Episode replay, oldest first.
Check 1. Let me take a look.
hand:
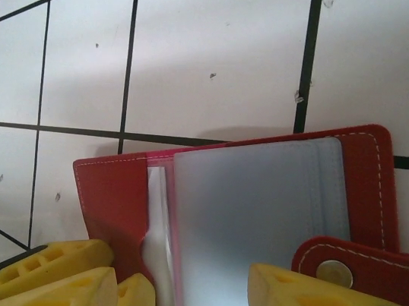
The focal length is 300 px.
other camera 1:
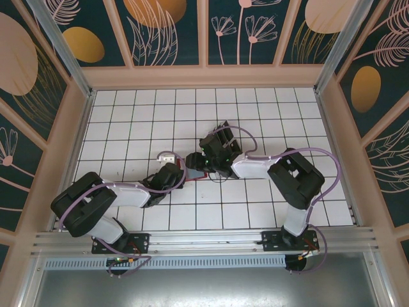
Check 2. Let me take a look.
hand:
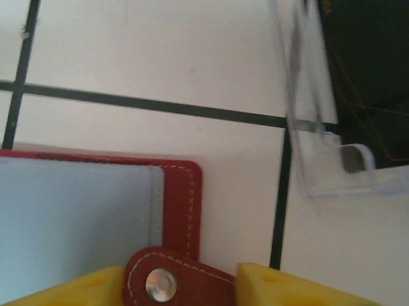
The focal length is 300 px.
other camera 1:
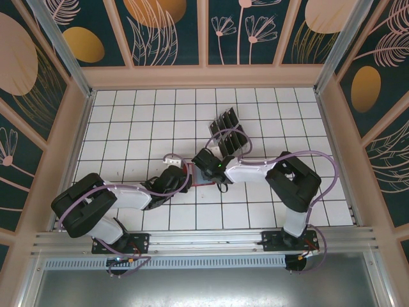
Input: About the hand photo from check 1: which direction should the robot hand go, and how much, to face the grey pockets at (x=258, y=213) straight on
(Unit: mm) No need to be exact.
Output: right by 28 millimeters, up by 10 millimeters
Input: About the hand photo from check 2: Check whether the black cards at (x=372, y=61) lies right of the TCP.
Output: yes
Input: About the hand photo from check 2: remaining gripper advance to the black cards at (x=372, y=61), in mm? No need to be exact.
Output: approximately 33 millimeters
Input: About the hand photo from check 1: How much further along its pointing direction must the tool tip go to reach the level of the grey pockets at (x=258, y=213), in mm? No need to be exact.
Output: approximately 23 millimeters
